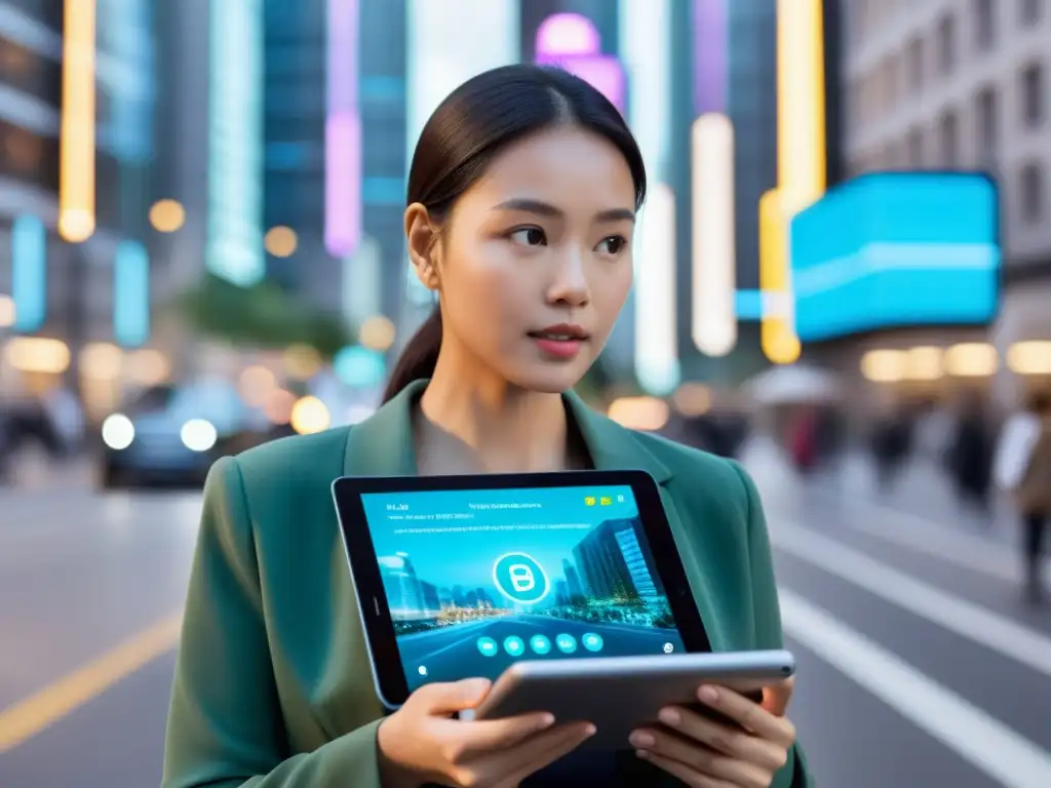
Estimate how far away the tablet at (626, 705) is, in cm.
140.6
